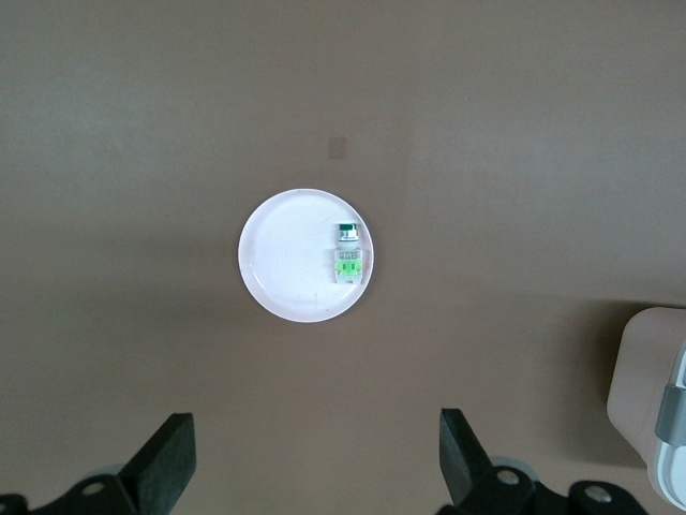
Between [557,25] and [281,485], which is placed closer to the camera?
[557,25]

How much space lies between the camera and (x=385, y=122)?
55.2cm

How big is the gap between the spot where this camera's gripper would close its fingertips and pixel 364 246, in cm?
41.7

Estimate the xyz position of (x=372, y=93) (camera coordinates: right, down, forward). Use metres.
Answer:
(0.034, -0.222, 0.546)

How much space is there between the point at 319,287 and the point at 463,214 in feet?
0.733

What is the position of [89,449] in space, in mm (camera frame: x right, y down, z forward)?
(-395, 287, 633)

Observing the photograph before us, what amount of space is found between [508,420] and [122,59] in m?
0.740

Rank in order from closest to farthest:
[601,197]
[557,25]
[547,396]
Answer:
[557,25] < [601,197] < [547,396]

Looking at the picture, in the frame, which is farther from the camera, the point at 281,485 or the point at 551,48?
the point at 281,485

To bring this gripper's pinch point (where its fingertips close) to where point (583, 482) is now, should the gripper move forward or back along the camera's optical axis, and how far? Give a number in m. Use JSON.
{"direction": "back", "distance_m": 0.065}

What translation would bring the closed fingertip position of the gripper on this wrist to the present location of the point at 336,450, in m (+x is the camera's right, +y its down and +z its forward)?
(-0.005, 0.224, 0.466)

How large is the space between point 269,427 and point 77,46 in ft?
1.927

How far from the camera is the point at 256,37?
1.756 ft

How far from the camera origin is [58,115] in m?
0.553

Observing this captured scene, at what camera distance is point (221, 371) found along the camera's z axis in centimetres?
61.1

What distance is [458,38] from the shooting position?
1.750 ft

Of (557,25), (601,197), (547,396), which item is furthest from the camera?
(547,396)

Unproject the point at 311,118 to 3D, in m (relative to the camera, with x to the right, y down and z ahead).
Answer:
(-0.046, -0.191, 0.551)

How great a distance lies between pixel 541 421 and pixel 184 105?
2.233ft

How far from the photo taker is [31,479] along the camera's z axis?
641 millimetres

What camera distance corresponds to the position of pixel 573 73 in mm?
540

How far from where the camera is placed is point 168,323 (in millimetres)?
599

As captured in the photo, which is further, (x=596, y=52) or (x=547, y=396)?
(x=547, y=396)

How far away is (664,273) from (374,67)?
1.623ft

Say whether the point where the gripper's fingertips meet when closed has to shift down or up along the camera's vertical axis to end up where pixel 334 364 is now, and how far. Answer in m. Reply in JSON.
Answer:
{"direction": "down", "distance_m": 0.087}

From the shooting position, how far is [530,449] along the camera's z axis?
62.7cm

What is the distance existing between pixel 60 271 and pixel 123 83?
279 millimetres
